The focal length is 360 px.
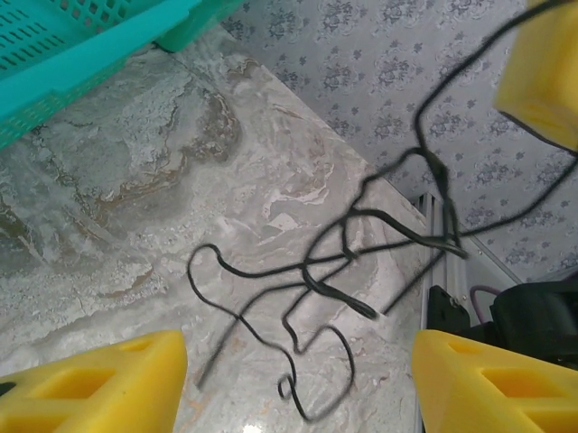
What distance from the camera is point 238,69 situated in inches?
17.89

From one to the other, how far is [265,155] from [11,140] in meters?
0.23

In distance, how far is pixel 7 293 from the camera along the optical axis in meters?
0.19

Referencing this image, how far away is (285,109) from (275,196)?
160 mm

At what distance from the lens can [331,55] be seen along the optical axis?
0.54 metres

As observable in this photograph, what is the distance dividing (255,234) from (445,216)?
0.41 metres

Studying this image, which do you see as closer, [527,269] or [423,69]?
[423,69]

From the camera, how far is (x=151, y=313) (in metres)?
0.23

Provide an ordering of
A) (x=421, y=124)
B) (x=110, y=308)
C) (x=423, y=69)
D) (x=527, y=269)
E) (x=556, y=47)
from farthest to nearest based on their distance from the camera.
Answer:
(x=527, y=269) > (x=421, y=124) > (x=423, y=69) > (x=110, y=308) > (x=556, y=47)

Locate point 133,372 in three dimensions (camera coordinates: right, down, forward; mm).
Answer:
(-31, 30, 68)

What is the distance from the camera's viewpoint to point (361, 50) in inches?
20.70

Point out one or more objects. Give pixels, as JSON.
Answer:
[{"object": "tangled black cable", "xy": [340, 296]}]

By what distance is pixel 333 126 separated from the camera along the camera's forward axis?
0.61 meters

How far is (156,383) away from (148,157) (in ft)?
0.83

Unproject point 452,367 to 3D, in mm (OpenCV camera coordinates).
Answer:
(32, 31, 71)

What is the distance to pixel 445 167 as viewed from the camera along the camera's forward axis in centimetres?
59.1

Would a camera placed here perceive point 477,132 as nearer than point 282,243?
No

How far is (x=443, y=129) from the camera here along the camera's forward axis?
556mm
